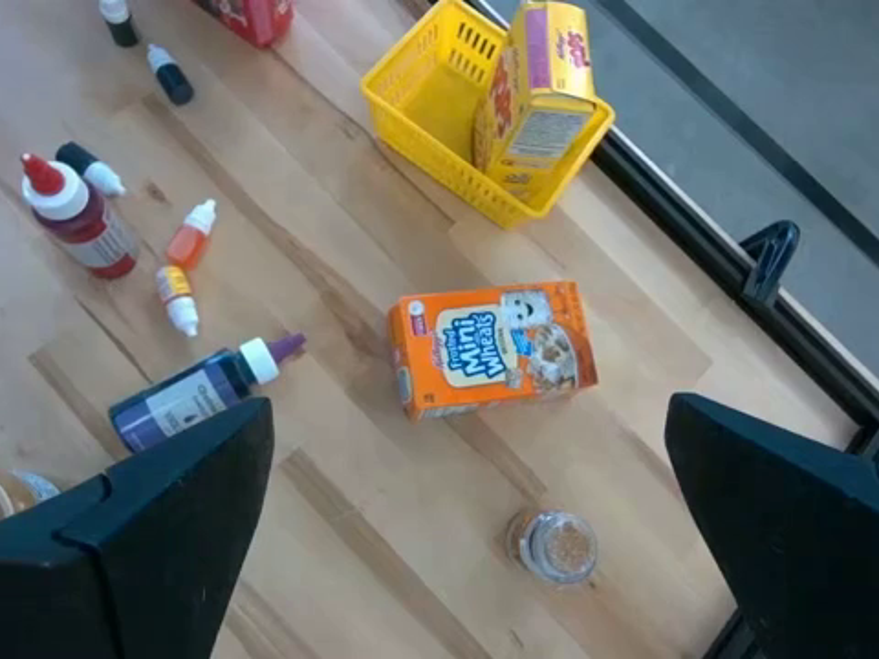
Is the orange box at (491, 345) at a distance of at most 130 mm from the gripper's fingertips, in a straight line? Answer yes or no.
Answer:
no
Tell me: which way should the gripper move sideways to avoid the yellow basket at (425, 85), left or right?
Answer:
right
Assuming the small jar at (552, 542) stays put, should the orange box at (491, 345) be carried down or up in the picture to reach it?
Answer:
down
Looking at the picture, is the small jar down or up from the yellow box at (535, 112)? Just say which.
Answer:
down
